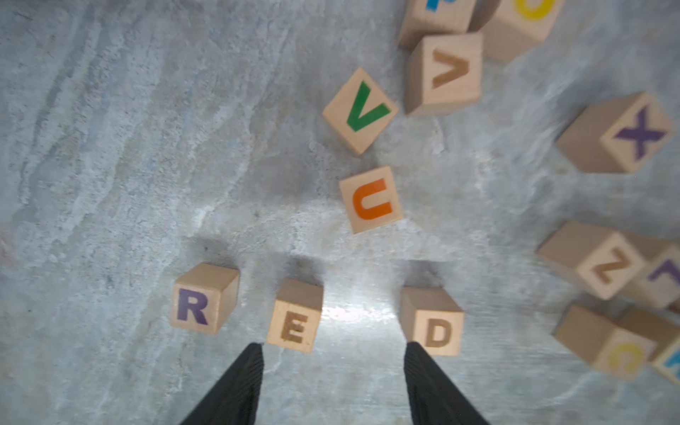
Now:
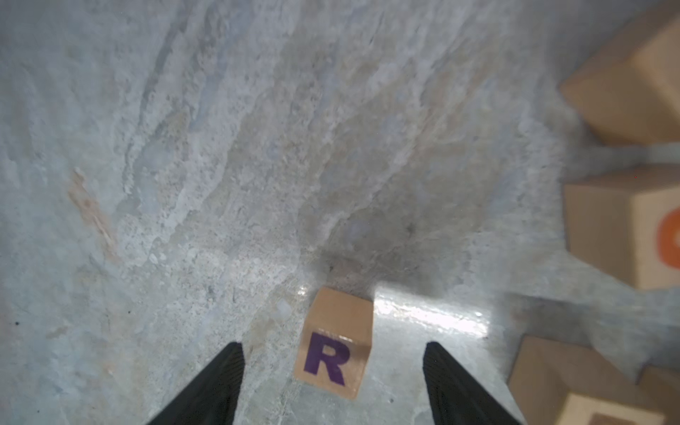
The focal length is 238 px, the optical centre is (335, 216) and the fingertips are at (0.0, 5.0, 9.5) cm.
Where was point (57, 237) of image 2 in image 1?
out of view
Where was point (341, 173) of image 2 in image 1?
[204, 178]
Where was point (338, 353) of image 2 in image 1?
[199, 301]
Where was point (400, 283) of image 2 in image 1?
[256, 254]
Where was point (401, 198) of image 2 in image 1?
[247, 194]
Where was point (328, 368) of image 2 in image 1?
[194, 314]
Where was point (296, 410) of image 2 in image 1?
[193, 369]
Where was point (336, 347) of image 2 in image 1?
[198, 297]
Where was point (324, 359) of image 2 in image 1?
[190, 308]
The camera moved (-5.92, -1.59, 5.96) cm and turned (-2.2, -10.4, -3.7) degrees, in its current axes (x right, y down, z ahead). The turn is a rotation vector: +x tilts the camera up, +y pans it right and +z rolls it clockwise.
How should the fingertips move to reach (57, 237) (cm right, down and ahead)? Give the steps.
Same point in image 1: out of view, so can't triangulate
Depth ≈ 15.9 cm
Right of the camera ≈ -18.7 cm
Down from the camera ≈ 1.3 cm
From the fingertips = (right, down, depth) - fingertips = (-18.7, 1.3, 15.9) - (0.0, 5.0, 9.5) = (-18.7, -3.7, 6.4) cm
Between the fingers? no
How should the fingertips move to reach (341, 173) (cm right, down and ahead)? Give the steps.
Same point in image 1: (204, 178)
Lens distortion: small
Without the rotation = (204, 178) rotated by (2.2, 10.4, 3.7) degrees = (258, 165)
Parallax in x = 258 - 341 = -83 px
Pixels from centre = 258 - 335 = -77 px
Depth = (focal length × move right - pixels from centre × move ahead) / parallax = (238 × (-5.92) - (-77) × 5.96) / (-83) = (-1408.96 - (-458.92)) / (-83) = -950.04 / (-83) = 11.4 cm
Right of the camera = (x - centre x) × depth / focal length = (341 - 335) × 11.4 / 238 = 0.3 cm
Down from the camera = (y - centre y) × depth / focal length = (173 - 216) × 11.4 / 238 = -2.1 cm
From the fingertips = (right, down, depth) - fingertips = (0.3, -2.1, 11.4) - (0.0, 5.0, 9.5) = (0.3, -7.1, 1.9) cm
Between the fingers? no
